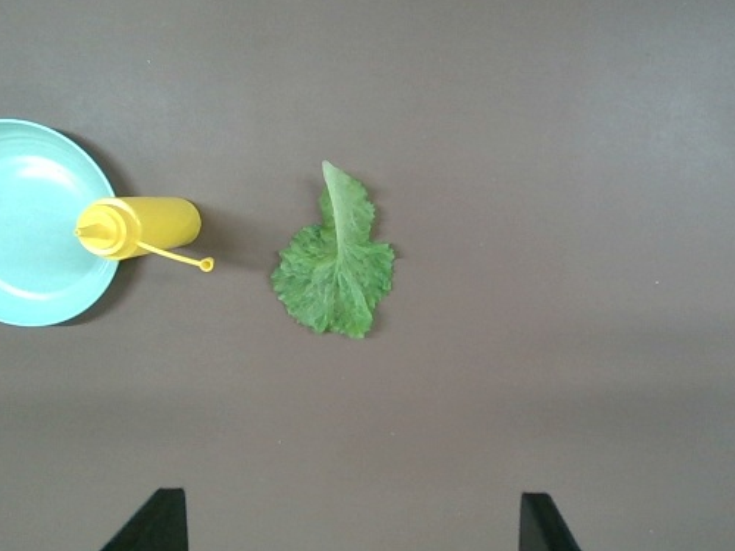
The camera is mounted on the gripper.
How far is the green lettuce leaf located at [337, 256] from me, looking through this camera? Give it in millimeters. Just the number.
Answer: 561
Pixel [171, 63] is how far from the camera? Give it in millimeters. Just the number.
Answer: 559
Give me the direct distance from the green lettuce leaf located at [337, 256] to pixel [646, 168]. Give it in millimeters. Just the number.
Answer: 315
